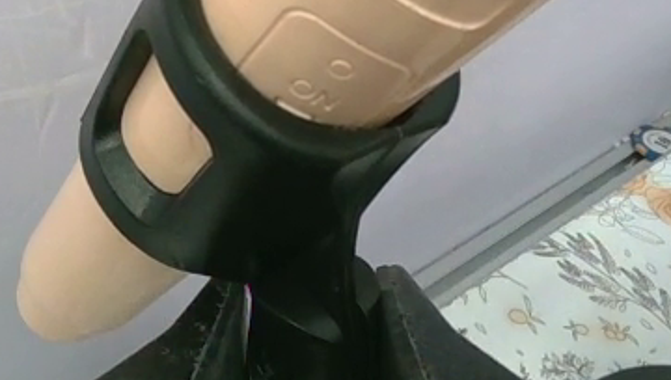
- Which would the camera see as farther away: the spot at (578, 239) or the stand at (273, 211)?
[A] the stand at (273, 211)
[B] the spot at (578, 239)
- B
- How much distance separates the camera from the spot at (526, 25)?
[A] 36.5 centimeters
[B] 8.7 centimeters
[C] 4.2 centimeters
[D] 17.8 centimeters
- A
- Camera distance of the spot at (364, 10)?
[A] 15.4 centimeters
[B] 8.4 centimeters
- B
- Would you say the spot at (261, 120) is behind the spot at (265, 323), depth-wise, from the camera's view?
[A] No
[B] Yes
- A
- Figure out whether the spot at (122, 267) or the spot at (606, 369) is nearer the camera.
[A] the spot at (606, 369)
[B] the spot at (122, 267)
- B
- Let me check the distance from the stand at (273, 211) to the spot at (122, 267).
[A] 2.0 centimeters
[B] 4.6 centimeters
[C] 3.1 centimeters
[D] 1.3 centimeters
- B
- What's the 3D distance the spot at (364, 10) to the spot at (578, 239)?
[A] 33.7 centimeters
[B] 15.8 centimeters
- A
